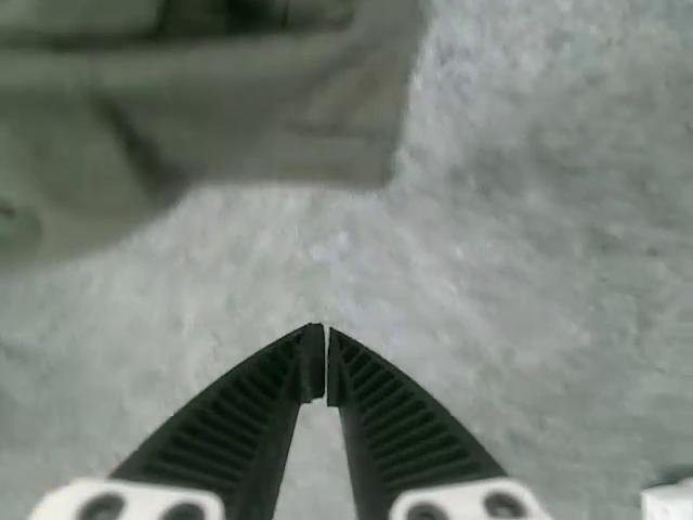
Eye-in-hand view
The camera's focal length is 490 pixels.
| pixel (651, 427) distance to camera | 22cm |
| pixel (369, 28) depth value | 16cm |
| est. distance pixel (324, 165) to pixel (651, 427) | 19cm |
| depth margin pixel (324, 165) over pixel (223, 418) | 8cm |
| pixel (517, 102) observed depth | 17cm |
